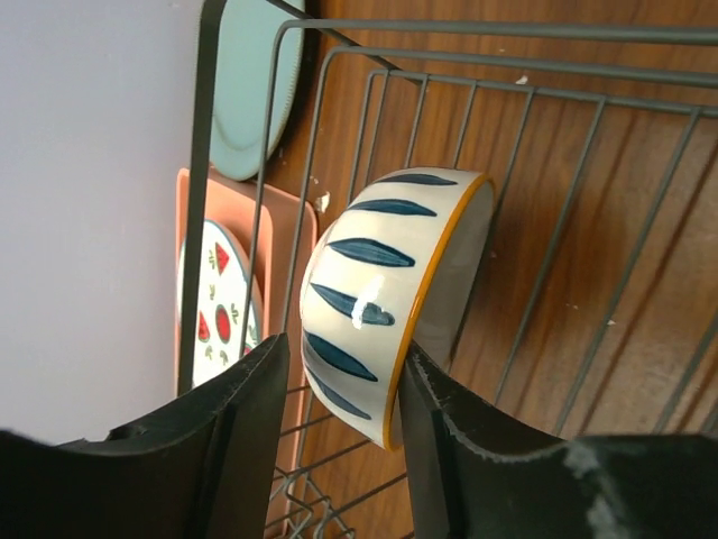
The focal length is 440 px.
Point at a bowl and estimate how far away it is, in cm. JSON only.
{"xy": [389, 274], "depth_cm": 13.3}
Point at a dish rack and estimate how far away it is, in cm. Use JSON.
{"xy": [420, 73], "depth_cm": 24.1}
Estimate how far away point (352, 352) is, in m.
0.136
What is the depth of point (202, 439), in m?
0.072
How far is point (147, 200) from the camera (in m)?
0.502
